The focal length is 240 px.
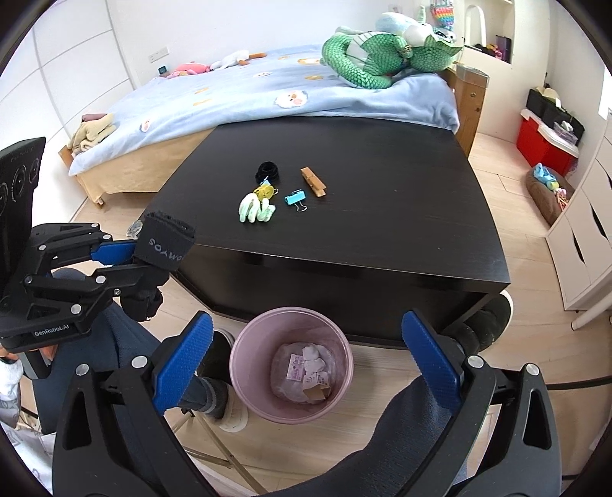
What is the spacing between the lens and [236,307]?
57.4cm

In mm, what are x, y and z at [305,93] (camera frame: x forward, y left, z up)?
(489, 1, 379)

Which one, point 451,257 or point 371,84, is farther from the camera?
point 371,84

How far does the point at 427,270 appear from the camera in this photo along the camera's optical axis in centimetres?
23.4

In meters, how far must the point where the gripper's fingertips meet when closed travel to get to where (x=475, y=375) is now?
0.09

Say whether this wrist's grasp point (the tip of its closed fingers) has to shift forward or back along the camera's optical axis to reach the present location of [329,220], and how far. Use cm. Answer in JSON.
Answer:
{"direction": "forward", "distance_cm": 16.4}

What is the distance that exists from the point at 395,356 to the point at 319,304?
0.954ft

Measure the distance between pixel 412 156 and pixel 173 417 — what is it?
86.1 centimetres

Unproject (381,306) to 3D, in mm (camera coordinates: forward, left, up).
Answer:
(359, -123, -95)

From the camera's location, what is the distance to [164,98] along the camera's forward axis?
91.2cm

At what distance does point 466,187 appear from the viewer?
11.93 inches

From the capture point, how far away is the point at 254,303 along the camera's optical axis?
0.50 m

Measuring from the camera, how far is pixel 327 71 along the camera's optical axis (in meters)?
0.73

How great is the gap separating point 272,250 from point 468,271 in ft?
0.77

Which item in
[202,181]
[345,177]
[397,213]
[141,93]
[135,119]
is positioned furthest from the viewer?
[141,93]

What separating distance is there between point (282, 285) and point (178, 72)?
6.220 feet

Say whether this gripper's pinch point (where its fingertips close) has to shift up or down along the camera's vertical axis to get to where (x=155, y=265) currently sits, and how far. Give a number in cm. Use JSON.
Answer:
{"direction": "up", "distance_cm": 2.5}

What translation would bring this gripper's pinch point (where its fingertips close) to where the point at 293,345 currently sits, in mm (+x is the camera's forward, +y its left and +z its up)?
(402, 31, -197)

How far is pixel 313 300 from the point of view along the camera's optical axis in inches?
15.67

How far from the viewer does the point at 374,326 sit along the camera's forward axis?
448 mm

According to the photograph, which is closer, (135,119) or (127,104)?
(135,119)

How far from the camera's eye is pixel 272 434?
434mm

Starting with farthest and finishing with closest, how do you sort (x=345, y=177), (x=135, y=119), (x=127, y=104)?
(x=127, y=104) > (x=135, y=119) > (x=345, y=177)

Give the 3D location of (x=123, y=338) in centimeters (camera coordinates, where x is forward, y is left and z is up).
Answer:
(21.6, 23.2, -11.5)

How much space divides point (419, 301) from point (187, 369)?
316 mm

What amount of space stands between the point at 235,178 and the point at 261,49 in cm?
148.9

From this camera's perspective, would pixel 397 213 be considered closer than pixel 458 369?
No
